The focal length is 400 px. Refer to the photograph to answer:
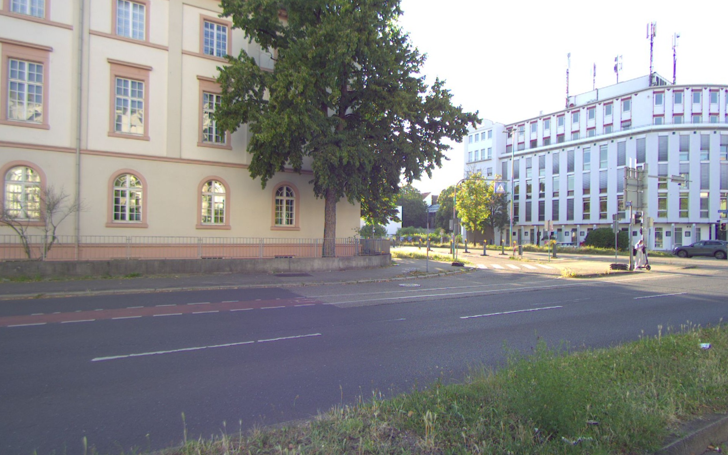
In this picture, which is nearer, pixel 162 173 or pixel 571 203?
pixel 162 173

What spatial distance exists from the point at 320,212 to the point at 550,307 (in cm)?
1515

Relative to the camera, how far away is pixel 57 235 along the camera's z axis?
54.5 ft

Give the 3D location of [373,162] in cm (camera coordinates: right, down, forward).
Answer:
(43, -279, 1783)

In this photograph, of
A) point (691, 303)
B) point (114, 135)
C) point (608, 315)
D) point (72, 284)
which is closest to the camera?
point (608, 315)

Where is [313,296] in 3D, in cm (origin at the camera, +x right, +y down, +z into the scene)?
(-130, 172, 1037)

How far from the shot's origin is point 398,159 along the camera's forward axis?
17.8 m

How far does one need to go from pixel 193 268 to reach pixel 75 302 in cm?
580

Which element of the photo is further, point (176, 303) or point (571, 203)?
point (571, 203)

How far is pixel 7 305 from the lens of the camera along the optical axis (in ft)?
29.3

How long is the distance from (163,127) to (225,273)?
8119 millimetres

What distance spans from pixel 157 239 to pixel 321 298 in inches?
464

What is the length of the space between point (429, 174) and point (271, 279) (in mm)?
9168

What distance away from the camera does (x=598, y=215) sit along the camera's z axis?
57563 millimetres

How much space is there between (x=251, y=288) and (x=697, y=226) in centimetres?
6266

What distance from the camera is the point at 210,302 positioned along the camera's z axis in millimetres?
9169

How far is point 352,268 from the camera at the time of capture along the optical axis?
18040mm

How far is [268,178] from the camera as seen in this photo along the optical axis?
20.7 metres

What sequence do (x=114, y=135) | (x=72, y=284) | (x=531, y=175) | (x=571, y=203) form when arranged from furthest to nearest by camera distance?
(x=531, y=175)
(x=571, y=203)
(x=114, y=135)
(x=72, y=284)

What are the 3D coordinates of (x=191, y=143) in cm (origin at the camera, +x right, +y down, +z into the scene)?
(-813, -379, 1908)

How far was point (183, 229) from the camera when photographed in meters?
18.8

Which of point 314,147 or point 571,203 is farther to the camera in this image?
point 571,203

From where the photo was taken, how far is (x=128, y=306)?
8.60 m
